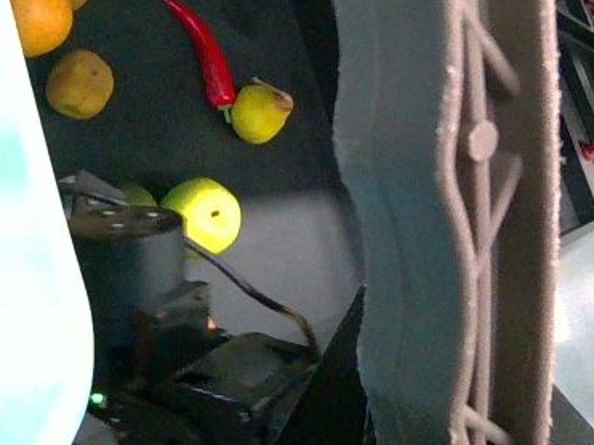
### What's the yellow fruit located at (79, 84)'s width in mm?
approx. 52 mm

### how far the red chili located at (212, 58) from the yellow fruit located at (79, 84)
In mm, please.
approx. 203 mm

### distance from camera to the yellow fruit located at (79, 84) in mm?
approx. 551 mm

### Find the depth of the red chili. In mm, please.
approx. 732 mm

